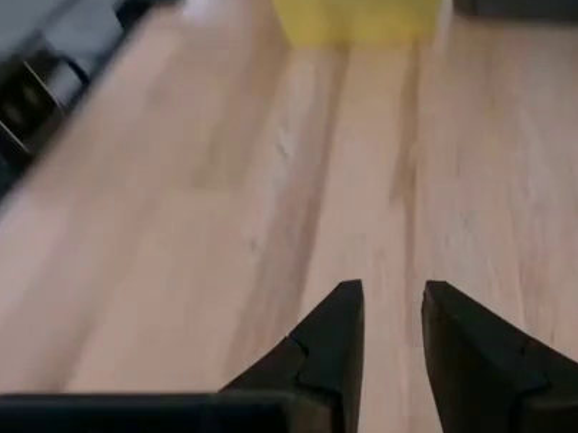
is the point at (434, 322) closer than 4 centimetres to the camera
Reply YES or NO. NO
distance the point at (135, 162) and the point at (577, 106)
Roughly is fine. 26 centimetres
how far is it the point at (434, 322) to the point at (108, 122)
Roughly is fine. 29 centimetres
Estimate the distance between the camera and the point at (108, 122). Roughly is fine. 32 centimetres
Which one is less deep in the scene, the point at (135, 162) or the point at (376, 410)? the point at (376, 410)
